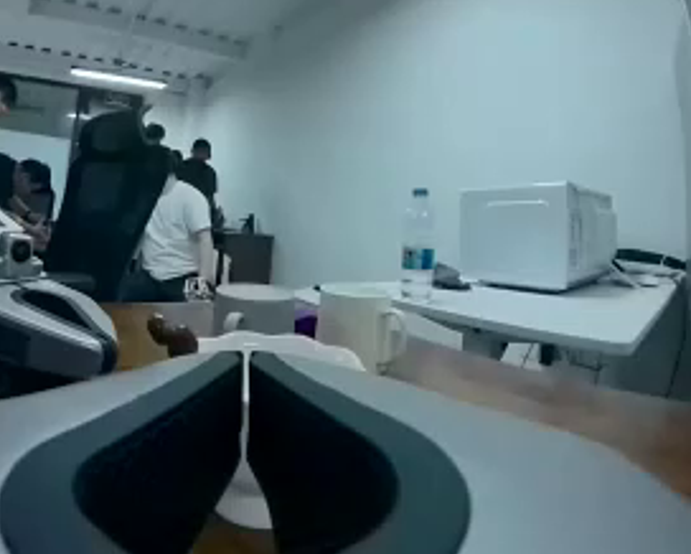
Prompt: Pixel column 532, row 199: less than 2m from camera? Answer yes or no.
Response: yes

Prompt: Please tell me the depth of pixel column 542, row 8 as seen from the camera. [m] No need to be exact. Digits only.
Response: 1.6

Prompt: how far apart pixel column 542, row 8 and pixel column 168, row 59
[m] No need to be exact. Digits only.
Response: 3.5

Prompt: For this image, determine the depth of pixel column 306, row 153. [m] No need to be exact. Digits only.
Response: 2.8

